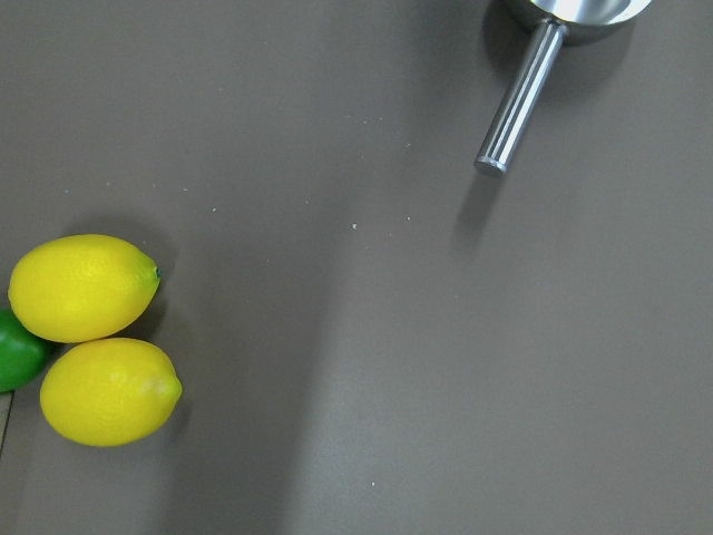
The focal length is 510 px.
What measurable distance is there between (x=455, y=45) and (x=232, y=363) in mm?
265

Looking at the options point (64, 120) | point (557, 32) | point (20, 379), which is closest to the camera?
point (557, 32)

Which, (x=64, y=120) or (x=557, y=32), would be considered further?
(x=64, y=120)

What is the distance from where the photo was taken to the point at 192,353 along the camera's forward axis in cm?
35.9

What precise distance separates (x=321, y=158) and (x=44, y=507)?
1.040 feet

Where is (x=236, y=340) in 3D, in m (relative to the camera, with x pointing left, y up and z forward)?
(0.084, -0.052, 0.357)

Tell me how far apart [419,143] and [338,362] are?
0.522 ft

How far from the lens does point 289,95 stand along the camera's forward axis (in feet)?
1.157

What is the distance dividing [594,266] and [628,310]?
37 mm

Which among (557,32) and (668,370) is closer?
(557,32)

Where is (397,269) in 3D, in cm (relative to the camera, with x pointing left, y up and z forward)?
(-2.7, -0.2, 35.0)

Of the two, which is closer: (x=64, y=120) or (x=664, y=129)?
(x=664, y=129)

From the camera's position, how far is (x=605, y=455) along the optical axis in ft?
1.127

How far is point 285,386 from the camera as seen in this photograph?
0.355m

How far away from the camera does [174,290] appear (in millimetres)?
359

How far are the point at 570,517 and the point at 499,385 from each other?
0.101m

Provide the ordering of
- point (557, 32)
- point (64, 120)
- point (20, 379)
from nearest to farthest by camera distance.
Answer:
point (557, 32) < point (20, 379) < point (64, 120)

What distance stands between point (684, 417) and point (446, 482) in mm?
164

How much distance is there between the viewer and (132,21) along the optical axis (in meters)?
0.358

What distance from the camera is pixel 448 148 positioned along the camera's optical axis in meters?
0.347

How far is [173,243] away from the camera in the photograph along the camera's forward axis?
35.9cm

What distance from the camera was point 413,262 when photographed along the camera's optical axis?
0.349 m

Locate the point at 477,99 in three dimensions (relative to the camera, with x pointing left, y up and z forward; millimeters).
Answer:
(-80, 111, 346)
